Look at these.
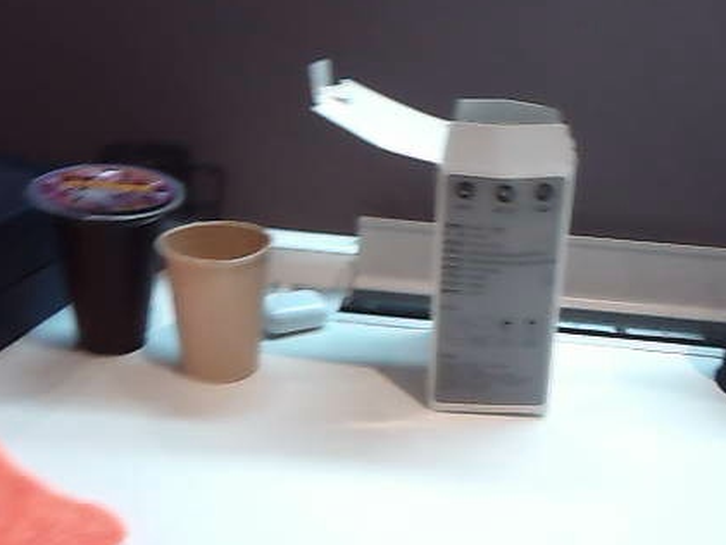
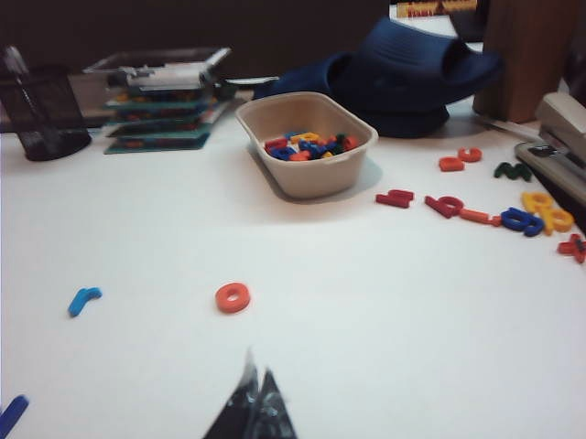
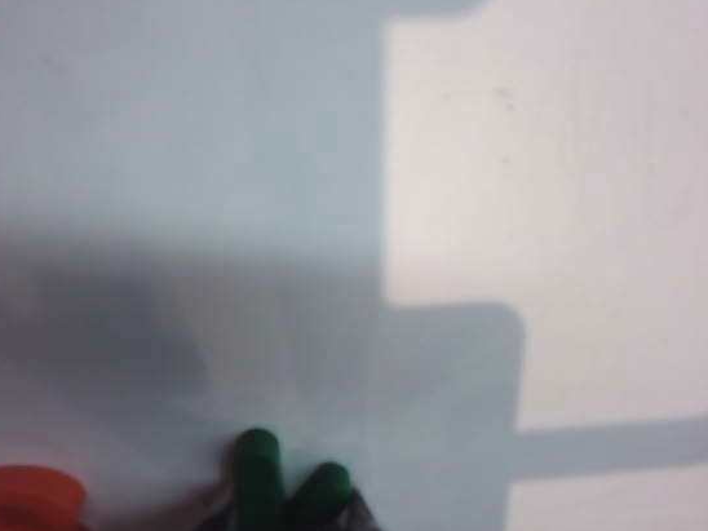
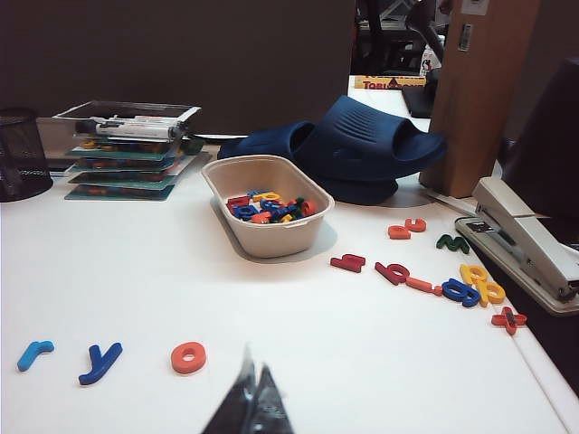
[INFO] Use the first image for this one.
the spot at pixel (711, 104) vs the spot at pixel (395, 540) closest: spot at pixel (395, 540)
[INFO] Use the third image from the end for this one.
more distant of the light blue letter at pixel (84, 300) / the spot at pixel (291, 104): spot at pixel (291, 104)
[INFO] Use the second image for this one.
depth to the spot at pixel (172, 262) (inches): 13.5
